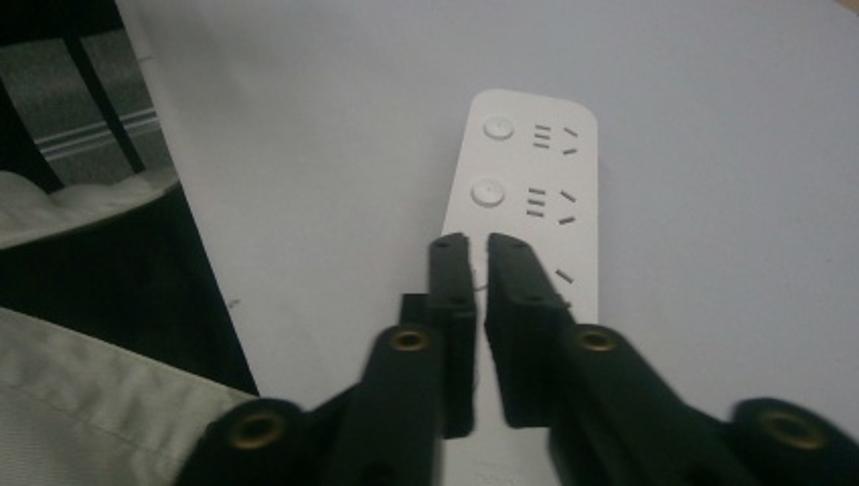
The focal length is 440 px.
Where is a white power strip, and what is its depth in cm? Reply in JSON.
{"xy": [523, 193], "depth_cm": 20.2}
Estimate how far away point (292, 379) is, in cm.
18.5
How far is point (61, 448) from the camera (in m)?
0.165
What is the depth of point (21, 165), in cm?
38.8
